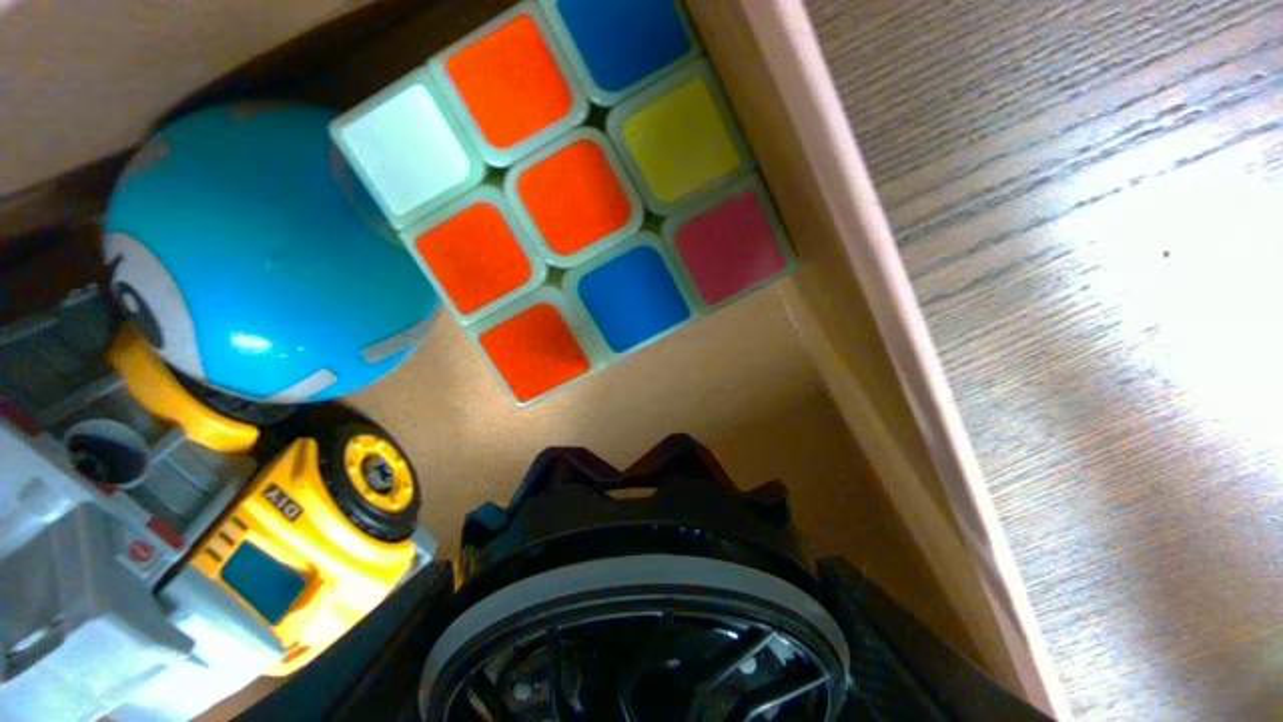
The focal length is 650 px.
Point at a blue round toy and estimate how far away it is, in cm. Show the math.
Position in the image: (273, 293)
Edge pixels: (177, 121), (331, 398)
Apparent size = √((331 − 177)² + (398 − 121)²) = 317 px
Physical size ≈ 5.3 cm
Depth = focal length × physical size ÷ apparent size = 650 × 5.3 ÷ 317 = 10.9 cm
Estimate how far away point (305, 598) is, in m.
0.139
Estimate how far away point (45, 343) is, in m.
0.122
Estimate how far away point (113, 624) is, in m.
0.107
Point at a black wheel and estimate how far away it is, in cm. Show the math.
Position in the image: (367, 472)
Edge pixels: (351, 423), (390, 539)
Apparent size = √((390 − 351)² + (539 − 423)²) = 122 px
Physical size ≈ 3.2 cm
Depth = focal length × physical size ÷ apparent size = 650 × 3.2 ÷ 122 = 17.0 cm
